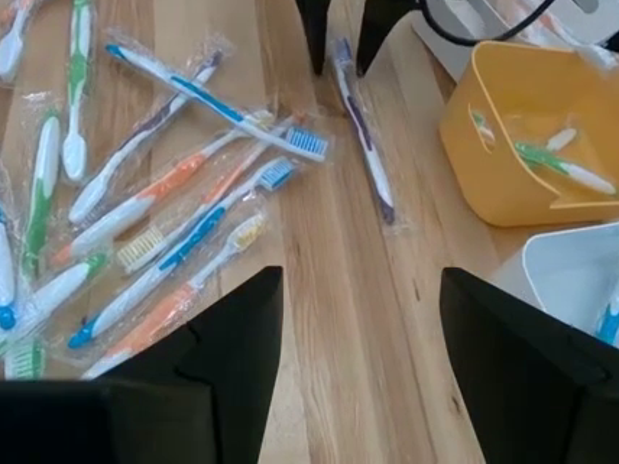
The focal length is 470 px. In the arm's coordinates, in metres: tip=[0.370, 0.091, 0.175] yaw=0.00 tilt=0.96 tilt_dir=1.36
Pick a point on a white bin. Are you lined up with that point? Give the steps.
White bin: pixel (557, 275)
Where the gripper would land if lowered straight down: (240, 413)
Offset right in the image ≈ 0.239 m
Offset up in the image ≈ 0.111 m
Image right, in the arm's axes = (cos(yaw), sin(yaw)) = (cos(0.00), sin(0.00)) = (1.000, 0.000)
Image up, in the arm's axes = (-sin(yaw), cos(yaw)) = (0.000, 1.000)
Move = offset right · image right + offset up · image up = 0.239 · (1.000, 0.000) + 0.111 · (0.000, 1.000) = (0.239, 0.111) m
Goal = tip + move = (0.370, 0.091) + (0.239, 0.111) = (0.609, 0.202) m
Distance to move = √(0.239² + 0.111²) = 0.264 m
Lined up (within 0.02 m)? 0.264 ≥ 0.02, so no
